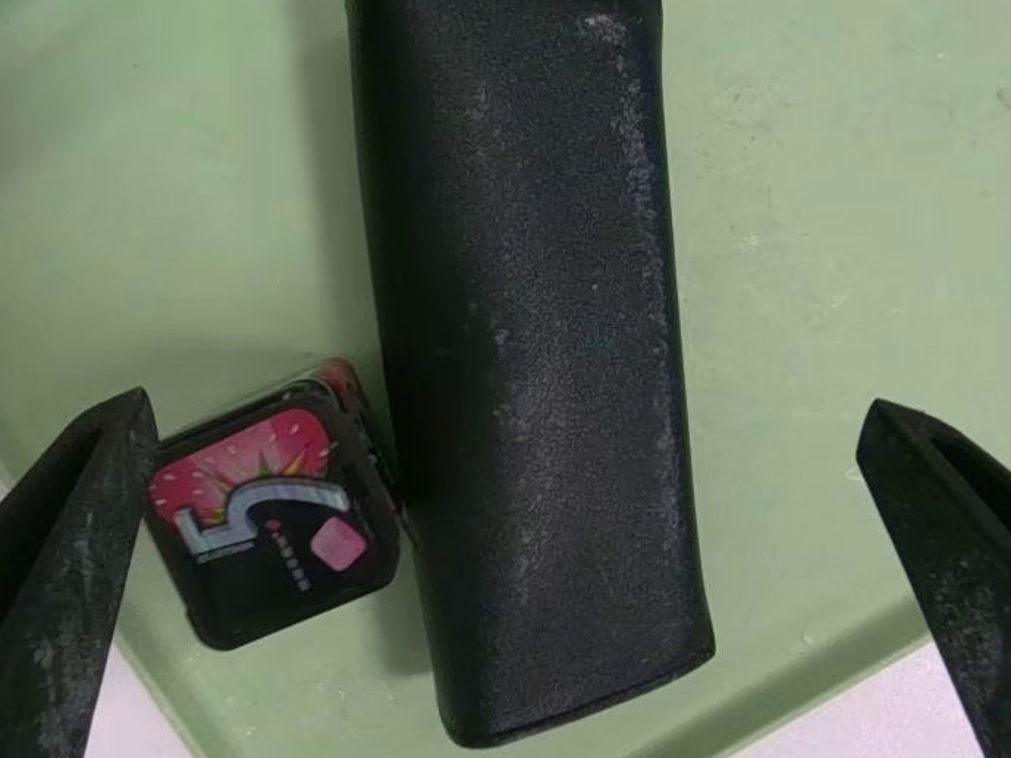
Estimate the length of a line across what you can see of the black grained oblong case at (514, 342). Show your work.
Real size ≈ 6.8 cm
Edge pixels: (383, 353), (677, 329)
Apparent size = √((677 − 383)² + (353 − 329)²) = 295 px
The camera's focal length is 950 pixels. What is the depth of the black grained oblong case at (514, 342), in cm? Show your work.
Depth = focal length × real size / apparent size = 950 × 6.8 / 295 = 21.9 cm
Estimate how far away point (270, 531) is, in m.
0.174
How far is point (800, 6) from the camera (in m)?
0.239
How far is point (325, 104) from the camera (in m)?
0.240
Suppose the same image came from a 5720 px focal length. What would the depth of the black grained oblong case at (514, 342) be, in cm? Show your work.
Depth = focal length × real size / apparent size = 5720 × 6.8 / 295 = 131.9 cm
